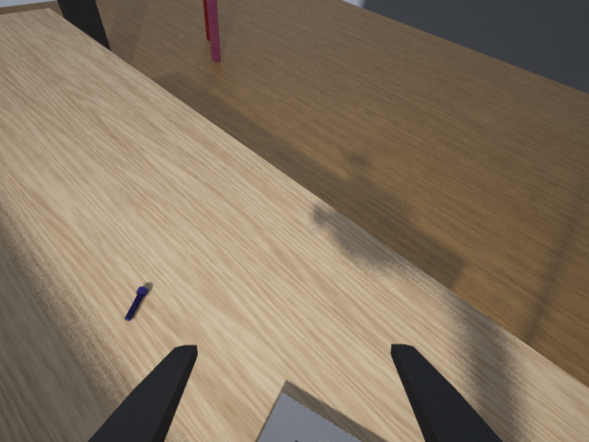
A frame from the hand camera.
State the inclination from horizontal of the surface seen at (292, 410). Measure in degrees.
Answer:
0
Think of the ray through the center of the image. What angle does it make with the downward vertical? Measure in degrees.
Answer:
41
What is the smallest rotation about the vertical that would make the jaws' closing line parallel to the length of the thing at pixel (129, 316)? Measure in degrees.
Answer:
81
